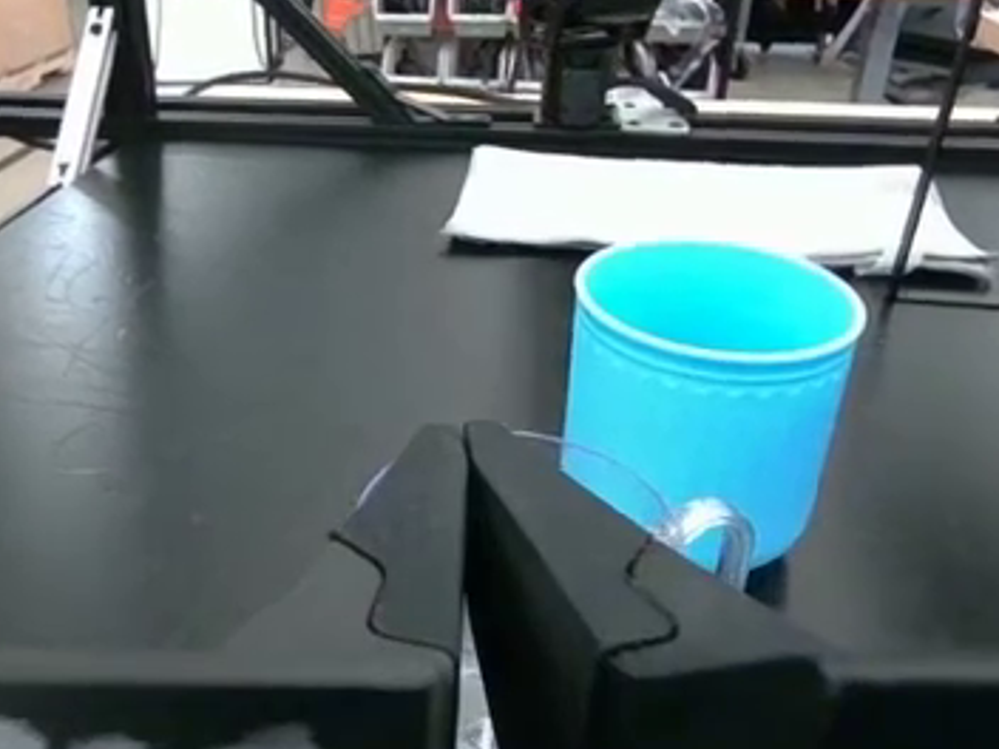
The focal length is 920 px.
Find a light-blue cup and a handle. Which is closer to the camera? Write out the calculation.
Light-blue cup: at (719, 324), depth ≈ 32.6 cm
Handle: at (708, 514), depth ≈ 22.0 cm
Comparison: 22.0 < 32.6
Closer to the camera: handle
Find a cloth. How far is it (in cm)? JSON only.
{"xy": [543, 200], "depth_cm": 60.3}
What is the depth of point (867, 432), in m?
0.38
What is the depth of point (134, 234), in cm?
58.2
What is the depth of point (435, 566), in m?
0.07
